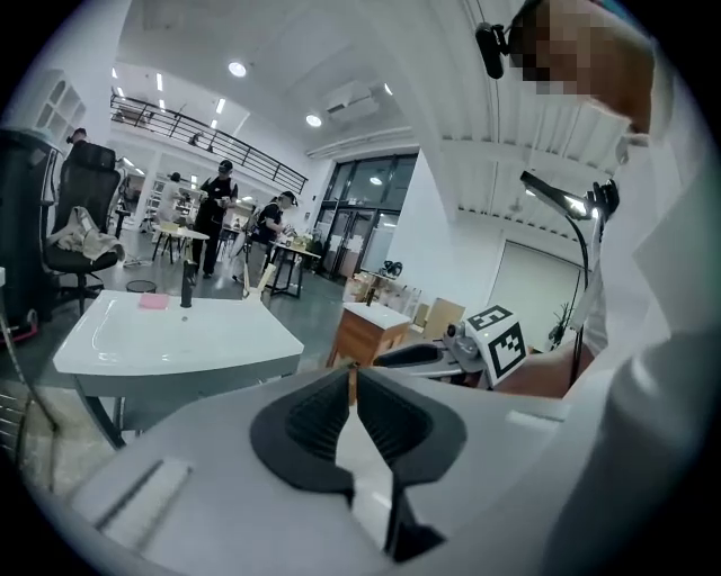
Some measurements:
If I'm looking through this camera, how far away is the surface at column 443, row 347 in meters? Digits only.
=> 0.23
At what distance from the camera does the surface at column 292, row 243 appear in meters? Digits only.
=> 2.30
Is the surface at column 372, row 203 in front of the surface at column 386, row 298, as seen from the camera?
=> No.
